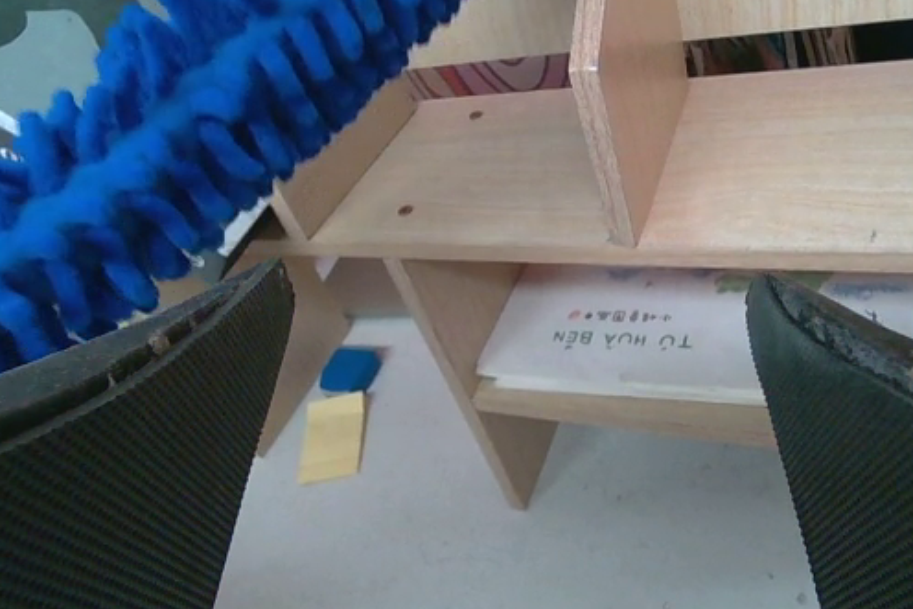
**Given the gripper's current pointing direction, how far ahead of the fingertips is the spiral notebook at (578, 328)? (in centimeters)**
14.0

**Estimate how far the spiral notebook at (578, 328) sits to the left or right of the gripper tips. (in centimeters)**
right: 3.2

